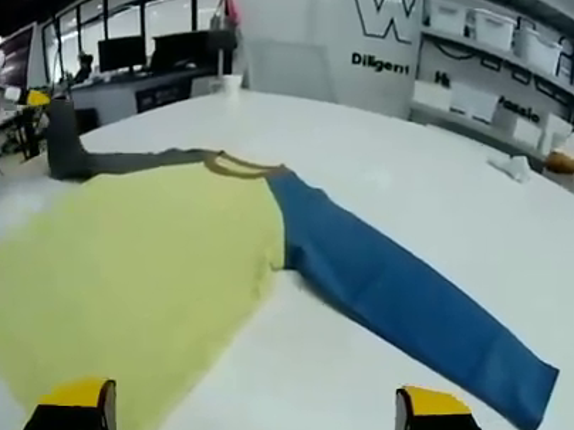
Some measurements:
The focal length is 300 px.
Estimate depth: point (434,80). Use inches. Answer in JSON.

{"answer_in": 84.3}

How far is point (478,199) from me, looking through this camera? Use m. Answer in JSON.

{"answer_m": 0.477}

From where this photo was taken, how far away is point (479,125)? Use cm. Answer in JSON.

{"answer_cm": 169.6}

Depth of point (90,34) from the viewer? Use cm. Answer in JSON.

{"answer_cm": 385.3}

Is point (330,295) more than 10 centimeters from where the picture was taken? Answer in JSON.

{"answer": true}

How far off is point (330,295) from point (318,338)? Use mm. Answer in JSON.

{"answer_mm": 44}

